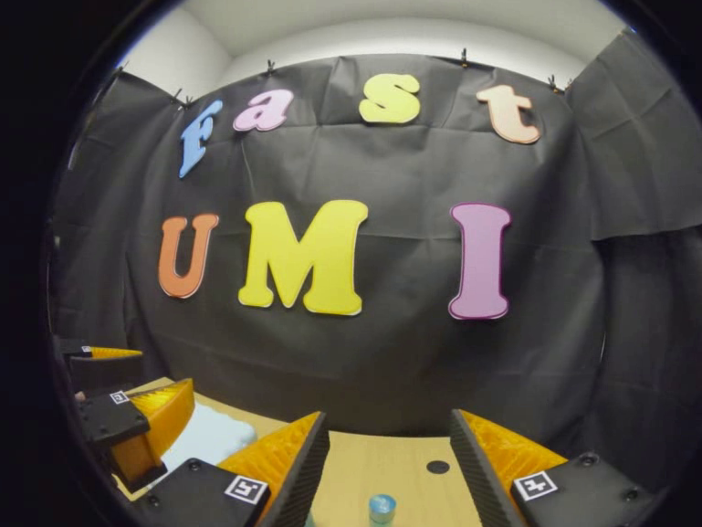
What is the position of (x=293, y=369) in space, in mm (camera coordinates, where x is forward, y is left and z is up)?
(765, 164, -321)

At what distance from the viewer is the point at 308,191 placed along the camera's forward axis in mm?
804

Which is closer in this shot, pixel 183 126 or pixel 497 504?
pixel 497 504

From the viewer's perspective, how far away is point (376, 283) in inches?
29.27

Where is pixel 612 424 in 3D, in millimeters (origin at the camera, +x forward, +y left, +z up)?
(498, -774, -507)

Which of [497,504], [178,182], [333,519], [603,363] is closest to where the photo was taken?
[497,504]

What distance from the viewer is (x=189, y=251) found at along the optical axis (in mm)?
866

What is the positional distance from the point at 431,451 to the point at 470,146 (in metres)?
0.951

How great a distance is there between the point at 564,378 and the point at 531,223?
0.508 metres

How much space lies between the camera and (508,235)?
69.8 cm

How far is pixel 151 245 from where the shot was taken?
92.1 cm

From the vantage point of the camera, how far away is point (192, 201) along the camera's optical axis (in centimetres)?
88.7

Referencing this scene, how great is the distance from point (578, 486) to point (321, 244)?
2.498 feet

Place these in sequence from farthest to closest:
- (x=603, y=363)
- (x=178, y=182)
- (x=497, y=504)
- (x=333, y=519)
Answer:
(x=178, y=182) → (x=603, y=363) → (x=333, y=519) → (x=497, y=504)

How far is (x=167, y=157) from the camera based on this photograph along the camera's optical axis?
92.9 centimetres

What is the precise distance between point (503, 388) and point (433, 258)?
0.440 meters

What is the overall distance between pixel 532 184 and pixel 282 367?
903mm

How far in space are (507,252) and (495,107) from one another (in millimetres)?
547

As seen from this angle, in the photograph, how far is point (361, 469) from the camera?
0.529 meters

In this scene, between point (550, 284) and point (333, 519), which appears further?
point (550, 284)

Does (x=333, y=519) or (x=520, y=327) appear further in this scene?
(x=520, y=327)

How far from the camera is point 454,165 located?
74.7cm

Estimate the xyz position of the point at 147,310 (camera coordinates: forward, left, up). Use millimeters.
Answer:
(909, 763, -154)
